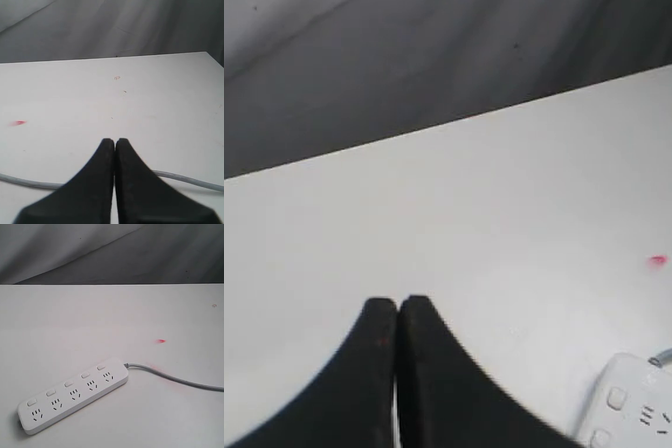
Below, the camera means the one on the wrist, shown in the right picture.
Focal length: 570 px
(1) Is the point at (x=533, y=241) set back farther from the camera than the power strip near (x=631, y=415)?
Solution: yes
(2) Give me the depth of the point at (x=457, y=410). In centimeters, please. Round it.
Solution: approx. 7 cm
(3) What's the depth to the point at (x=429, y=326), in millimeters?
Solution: approx. 101 mm
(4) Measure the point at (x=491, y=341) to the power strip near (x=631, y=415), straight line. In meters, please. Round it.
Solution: approx. 0.13 m
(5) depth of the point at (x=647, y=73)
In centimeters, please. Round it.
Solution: approx. 94 cm
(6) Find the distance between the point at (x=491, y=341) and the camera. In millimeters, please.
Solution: approx. 564 mm
